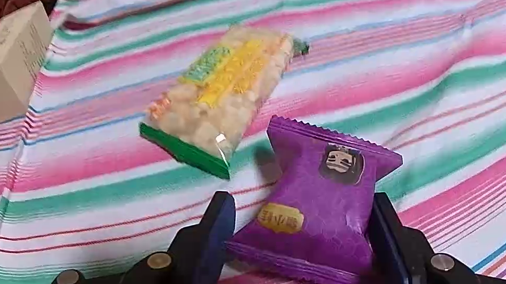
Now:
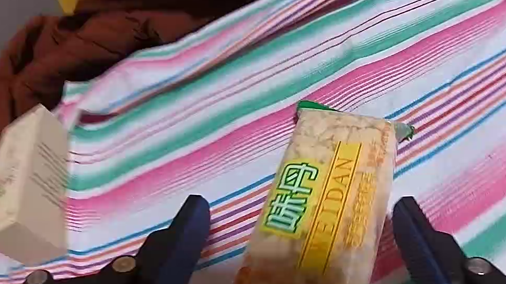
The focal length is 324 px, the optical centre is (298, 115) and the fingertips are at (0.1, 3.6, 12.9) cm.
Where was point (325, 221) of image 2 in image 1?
[224, 77]
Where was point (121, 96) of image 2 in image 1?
[103, 10]
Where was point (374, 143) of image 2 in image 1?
[273, 42]
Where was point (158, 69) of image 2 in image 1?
out of view
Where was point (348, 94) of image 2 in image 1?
[268, 26]
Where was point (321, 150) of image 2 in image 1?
[236, 42]
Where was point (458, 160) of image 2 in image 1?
[339, 73]
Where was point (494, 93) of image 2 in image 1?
[385, 41]
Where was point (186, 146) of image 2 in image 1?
[142, 47]
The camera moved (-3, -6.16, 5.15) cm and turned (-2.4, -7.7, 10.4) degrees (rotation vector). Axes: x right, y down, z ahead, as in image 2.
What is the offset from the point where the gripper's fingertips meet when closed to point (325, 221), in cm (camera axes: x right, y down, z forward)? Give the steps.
In image 1: (224, 77)
Lens distortion: small
Without the rotation = (224, 77) rotated by (2.4, 7.7, -10.4) degrees = (262, 74)
Parallax in y = 74 - 221 = -147 px
Pixels from centre = 74 - 115 = -41 px
Depth = (focal length * move down - pixels from centre * move ahead) / parallax = (324 * (-6.16) - (-41) * 5.15) / (-147) = (-1995.84 - (-211.15)) / (-147) = -1784.69 / (-147) = 12.1 cm
Right of the camera: about 1.1 cm
Down from the camera: about 4.2 cm
Offset = (right, down, depth) - fingertips = (1.1, 4.2, 12.1) - (0.1, 3.6, 12.9) = (1.0, 0.6, -0.8) cm
If I closed now, would that point be between the fingertips? yes
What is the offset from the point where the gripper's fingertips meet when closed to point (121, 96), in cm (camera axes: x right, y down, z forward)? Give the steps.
In image 1: (103, 10)
Lens distortion: too large to triangulate
Estimated depth: about 21.3 cm
Right of the camera: about -13.1 cm
Down from the camera: about -1.4 cm
Offset = (right, down, depth) - fingertips = (-13.1, -1.4, 21.3) - (0.1, 3.6, 12.9) = (-13.2, -5.0, 8.4) cm
If I closed now, would that point be between the fingertips? no
